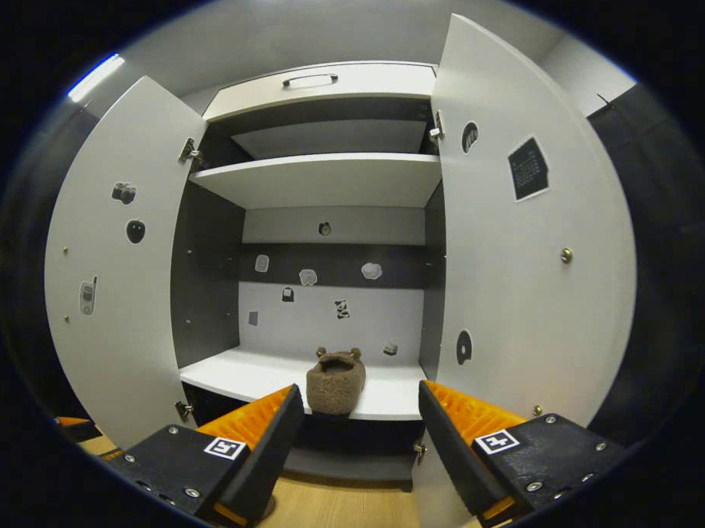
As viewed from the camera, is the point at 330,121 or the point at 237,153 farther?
the point at 237,153

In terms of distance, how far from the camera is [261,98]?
358mm

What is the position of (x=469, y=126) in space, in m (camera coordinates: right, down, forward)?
(0.116, -0.157, 0.187)

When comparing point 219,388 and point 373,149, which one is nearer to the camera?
point 219,388

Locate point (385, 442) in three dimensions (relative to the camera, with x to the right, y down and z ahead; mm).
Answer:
(75, 466, 416)

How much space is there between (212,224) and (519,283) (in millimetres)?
566

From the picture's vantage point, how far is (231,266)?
1.904ft

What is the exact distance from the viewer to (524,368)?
0.343 feet

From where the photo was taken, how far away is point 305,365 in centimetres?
52.4

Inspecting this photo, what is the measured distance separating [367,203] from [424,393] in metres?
0.52

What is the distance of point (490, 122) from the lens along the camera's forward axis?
0.14 m

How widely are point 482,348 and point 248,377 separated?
1.413 feet

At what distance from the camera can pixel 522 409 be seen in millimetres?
91

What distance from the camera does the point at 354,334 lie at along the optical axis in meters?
0.58

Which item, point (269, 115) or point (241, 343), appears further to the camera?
point (241, 343)

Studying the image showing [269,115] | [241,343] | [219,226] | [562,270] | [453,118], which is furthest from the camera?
[241,343]

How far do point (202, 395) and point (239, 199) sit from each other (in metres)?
0.54

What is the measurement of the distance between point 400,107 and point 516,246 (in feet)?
1.33

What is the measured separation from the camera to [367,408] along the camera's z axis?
0.32 meters

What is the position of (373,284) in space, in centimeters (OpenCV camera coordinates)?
(5.2, 5.7, 58.9)

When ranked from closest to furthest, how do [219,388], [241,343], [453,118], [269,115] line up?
[453,118] < [219,388] < [269,115] < [241,343]

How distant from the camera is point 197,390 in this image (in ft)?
1.29

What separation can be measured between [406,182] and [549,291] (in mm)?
380
